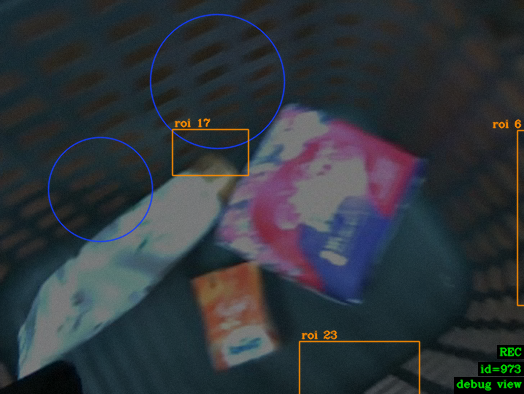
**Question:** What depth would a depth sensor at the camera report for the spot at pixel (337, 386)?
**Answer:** About 367 millimetres.

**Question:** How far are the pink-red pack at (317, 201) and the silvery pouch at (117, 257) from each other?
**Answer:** About 154 millimetres.

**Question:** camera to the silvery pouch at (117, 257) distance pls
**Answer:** About 357 millimetres.

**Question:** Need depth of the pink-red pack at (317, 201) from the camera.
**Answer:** About 351 millimetres.

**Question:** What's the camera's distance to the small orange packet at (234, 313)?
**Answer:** About 360 millimetres.

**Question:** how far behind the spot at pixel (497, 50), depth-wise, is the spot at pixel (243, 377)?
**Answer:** About 123 millimetres.

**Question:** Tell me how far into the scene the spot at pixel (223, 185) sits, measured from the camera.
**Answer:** About 381 millimetres.

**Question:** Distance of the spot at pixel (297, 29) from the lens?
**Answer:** About 317 millimetres.

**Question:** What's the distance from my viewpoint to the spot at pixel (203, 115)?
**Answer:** About 342 millimetres.

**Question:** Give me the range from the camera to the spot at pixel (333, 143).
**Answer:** About 365 millimetres.

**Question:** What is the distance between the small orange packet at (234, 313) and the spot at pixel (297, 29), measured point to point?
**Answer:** About 210 millimetres.

